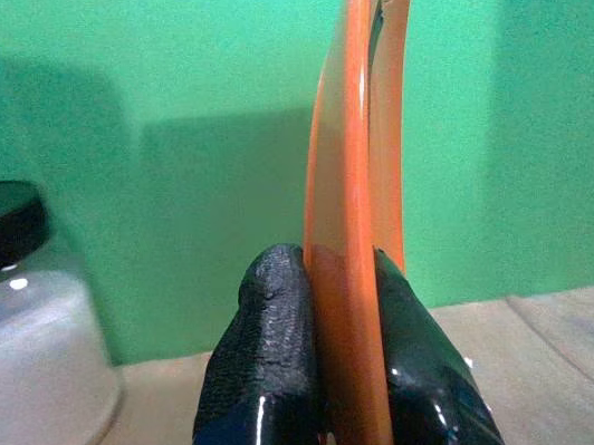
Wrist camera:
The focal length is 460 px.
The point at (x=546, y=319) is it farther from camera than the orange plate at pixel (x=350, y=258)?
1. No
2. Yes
2

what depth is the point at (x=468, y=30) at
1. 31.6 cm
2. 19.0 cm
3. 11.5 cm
1

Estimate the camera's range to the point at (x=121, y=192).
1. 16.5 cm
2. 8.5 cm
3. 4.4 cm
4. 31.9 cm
4

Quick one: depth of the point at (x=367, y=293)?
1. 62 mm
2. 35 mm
1

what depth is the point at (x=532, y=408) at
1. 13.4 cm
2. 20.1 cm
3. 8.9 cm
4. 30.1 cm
4

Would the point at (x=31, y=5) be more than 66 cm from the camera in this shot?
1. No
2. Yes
1

